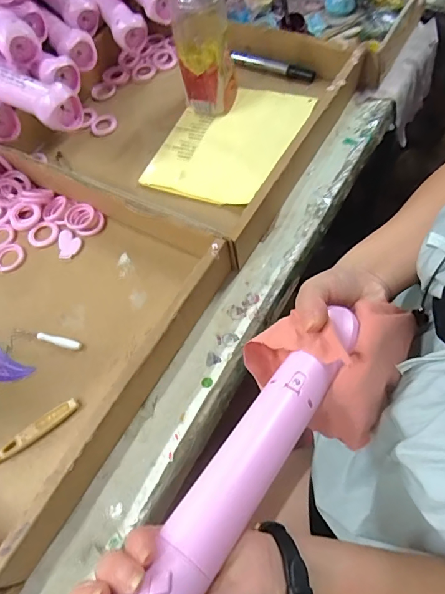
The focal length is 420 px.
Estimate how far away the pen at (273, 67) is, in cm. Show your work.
Opposite edges: (230, 56), (316, 78)
True size across the view: about 12.7 cm
Apparent size = sqrt((316 - 230)^2 + (78 - 56)^2) = 89 px
Distance = focal length * true size / apparent size = 420 * 12.7 / 89 = 59.9 cm
